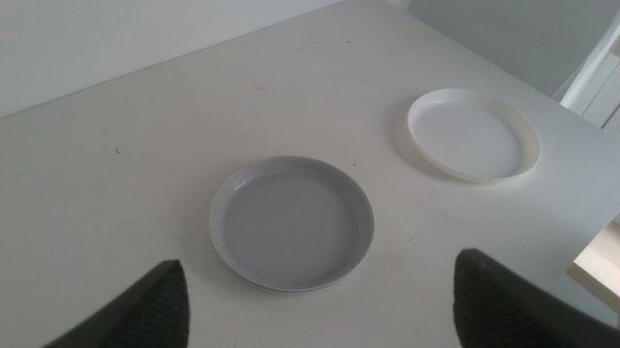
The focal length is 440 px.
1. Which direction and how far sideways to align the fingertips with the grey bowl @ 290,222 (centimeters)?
Left 2.6 centimetres.
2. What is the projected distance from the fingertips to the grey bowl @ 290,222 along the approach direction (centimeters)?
34.4 centimetres.
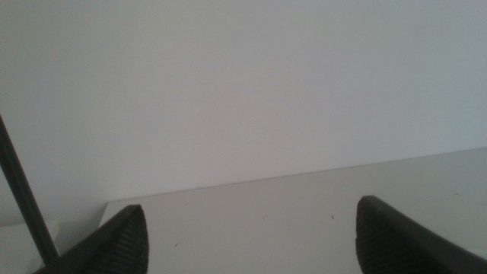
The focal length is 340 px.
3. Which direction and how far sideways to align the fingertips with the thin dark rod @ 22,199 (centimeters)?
Left 25.8 centimetres.
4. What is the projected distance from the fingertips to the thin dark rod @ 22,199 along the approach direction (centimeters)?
24.7 centimetres.
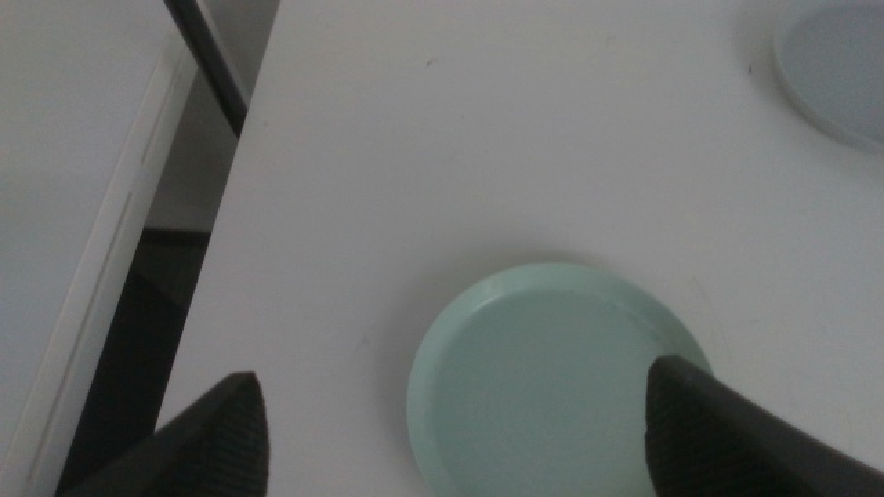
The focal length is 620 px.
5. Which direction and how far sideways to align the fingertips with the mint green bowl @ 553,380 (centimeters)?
Right 6.4 centimetres.
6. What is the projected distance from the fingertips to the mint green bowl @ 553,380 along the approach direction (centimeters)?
22.4 centimetres.
